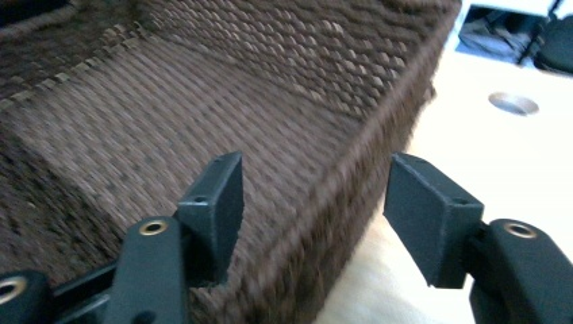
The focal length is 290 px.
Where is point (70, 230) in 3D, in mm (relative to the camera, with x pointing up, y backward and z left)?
(-50, -212, 157)

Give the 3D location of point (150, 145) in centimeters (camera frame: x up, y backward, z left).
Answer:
(1.5, -27.1, 12.5)

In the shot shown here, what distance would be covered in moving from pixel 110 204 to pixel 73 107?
6.02 inches

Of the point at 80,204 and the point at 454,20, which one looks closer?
the point at 454,20

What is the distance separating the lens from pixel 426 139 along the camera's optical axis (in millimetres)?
276

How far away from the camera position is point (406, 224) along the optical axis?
0.297 ft

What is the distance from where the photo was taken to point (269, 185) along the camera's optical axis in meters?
0.235

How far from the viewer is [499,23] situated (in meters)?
1.686

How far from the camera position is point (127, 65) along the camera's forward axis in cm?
36.4

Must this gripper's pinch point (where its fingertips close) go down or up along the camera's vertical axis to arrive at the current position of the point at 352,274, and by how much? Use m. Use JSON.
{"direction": "down", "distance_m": 0.067}

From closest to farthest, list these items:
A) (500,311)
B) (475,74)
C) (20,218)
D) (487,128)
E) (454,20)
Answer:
(500,311), (454,20), (20,218), (487,128), (475,74)

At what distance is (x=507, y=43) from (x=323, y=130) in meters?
1.947

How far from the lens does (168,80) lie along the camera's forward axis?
34.1 centimetres

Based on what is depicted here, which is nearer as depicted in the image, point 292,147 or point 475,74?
point 292,147

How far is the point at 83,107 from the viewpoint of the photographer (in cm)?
31.0

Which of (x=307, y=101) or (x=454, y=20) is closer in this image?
(x=454, y=20)

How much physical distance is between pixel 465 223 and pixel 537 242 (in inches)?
0.53

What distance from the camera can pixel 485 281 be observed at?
0.066 m

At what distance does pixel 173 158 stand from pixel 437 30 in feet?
0.714

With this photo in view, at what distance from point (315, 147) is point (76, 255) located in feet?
0.644

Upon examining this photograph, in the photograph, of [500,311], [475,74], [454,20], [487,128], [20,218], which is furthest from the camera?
[475,74]

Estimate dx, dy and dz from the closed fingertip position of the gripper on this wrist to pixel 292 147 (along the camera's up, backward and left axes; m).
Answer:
(0.019, -0.151, 0.003)

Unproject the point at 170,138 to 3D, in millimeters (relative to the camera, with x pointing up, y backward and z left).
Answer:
(22, -276, 108)

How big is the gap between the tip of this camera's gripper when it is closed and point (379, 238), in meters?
0.121

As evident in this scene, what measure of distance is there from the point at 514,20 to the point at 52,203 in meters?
2.208

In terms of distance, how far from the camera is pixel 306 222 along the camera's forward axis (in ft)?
0.289

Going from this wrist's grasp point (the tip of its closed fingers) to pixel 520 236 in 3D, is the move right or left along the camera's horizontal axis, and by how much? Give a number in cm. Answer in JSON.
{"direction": "right", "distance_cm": 4.2}
